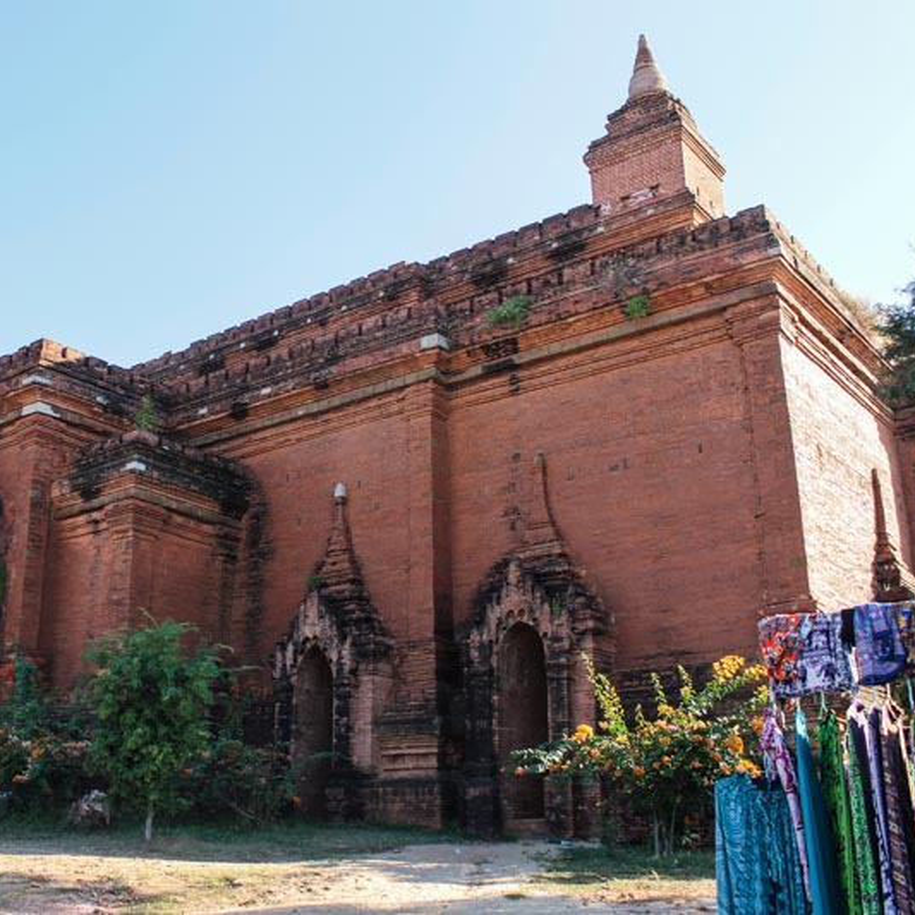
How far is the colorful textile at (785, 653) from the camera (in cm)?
659.4
